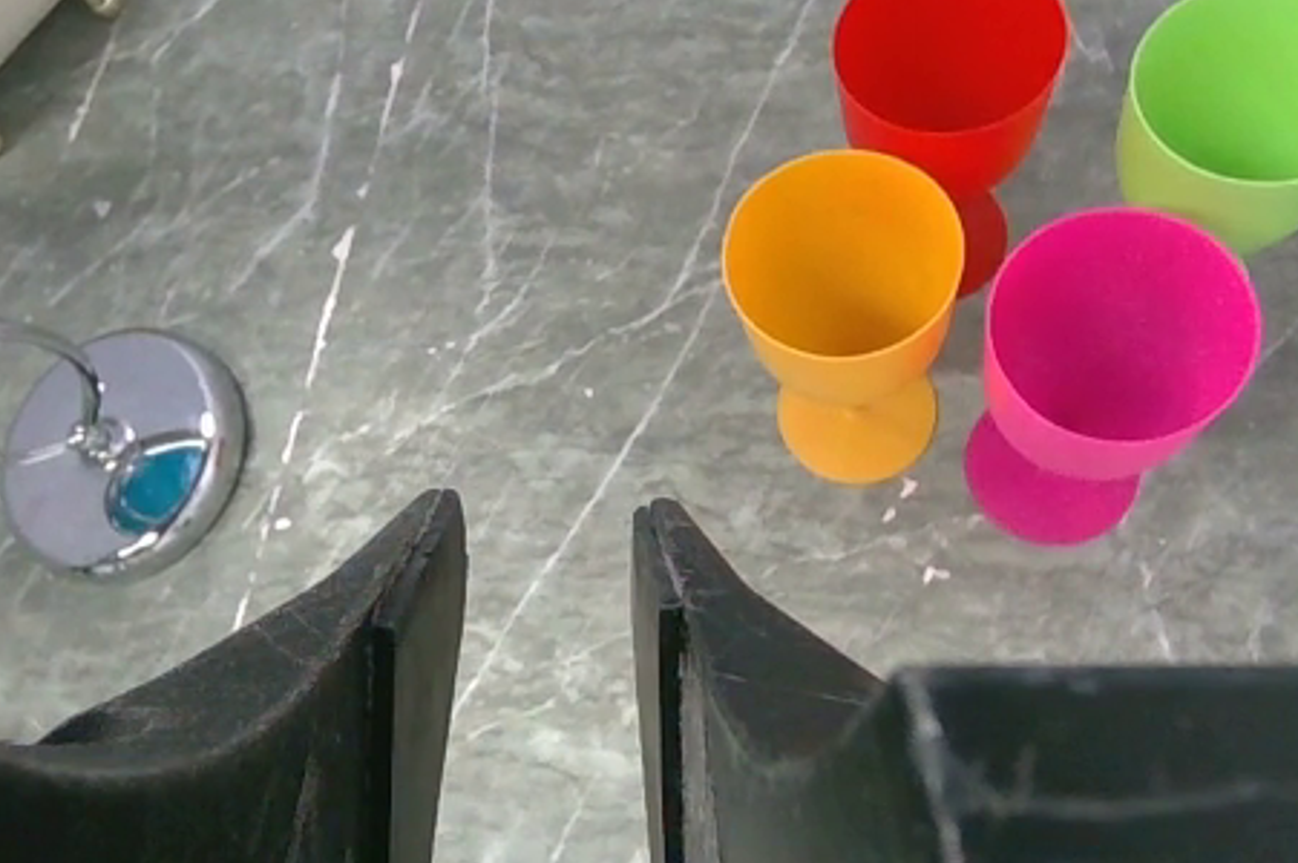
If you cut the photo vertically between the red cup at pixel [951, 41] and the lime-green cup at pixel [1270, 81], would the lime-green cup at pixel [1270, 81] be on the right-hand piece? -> yes
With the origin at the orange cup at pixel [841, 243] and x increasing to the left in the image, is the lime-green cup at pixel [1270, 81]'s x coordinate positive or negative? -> negative
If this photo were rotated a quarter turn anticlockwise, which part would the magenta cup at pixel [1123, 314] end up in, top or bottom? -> top
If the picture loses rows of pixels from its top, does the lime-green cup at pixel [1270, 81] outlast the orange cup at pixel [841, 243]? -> no
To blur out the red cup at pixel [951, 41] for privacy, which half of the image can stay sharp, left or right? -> left
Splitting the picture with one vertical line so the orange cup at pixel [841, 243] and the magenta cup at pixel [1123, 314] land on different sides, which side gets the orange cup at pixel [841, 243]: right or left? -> left
